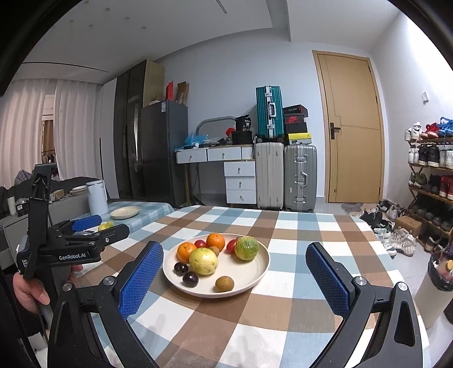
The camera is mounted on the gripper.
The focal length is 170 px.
Would the yellow-green guava at x=203, y=261 go between two walls 10 cm apart?
[A] No [B] Yes
B

Farther one, the small brown fruit at x=224, y=284 or the cream plate at x=255, y=272?
[A] the small brown fruit [B] the cream plate
B

Which has the larger distance to the camera, the green-orange fruit at x=247, y=248 or the yellow-green guava at x=203, y=261?
[A] the green-orange fruit [B] the yellow-green guava
A

